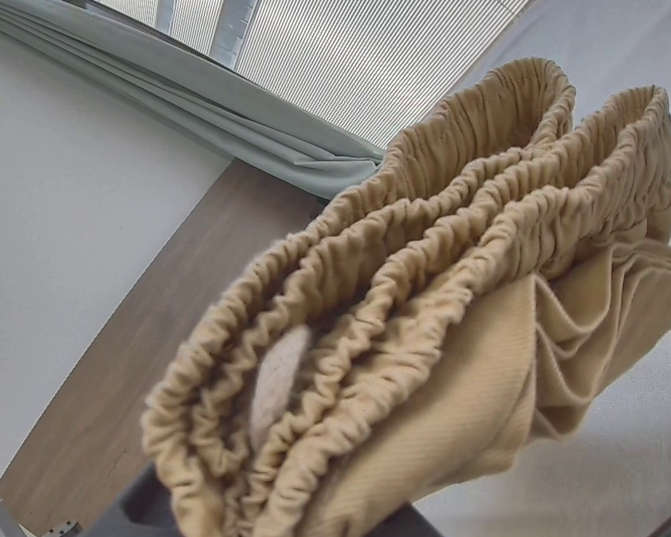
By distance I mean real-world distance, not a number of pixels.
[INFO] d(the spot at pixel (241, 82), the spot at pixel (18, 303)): 104.9 cm.
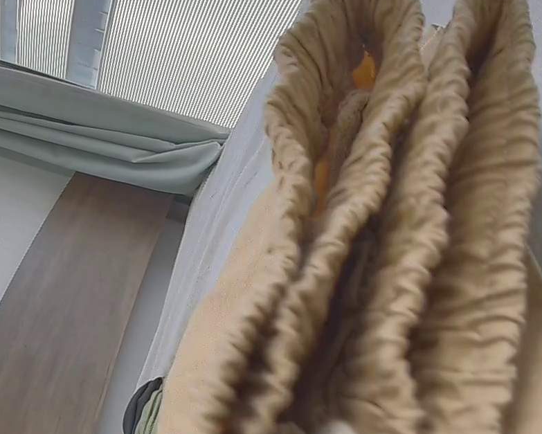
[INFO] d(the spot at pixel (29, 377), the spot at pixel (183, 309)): 57.6 cm.
